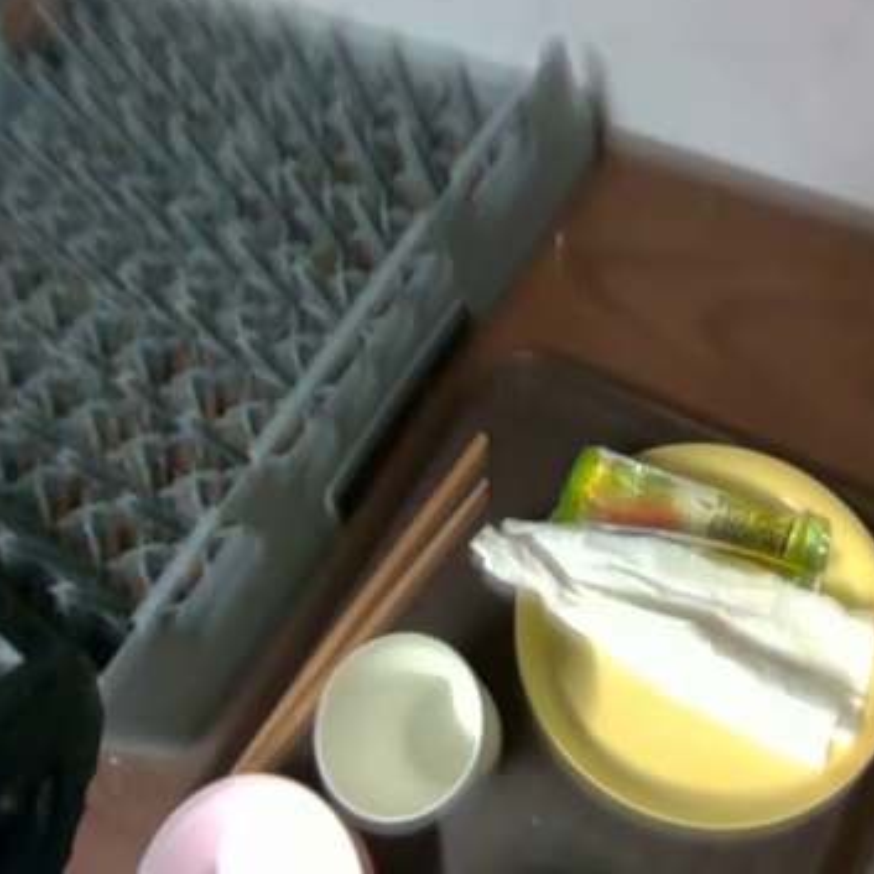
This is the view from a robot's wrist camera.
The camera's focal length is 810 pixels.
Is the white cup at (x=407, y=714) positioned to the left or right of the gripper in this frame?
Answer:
left
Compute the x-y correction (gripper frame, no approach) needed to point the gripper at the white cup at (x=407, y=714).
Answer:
left by 40 mm, down by 219 mm
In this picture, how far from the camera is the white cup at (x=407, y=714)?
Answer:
about 390 mm
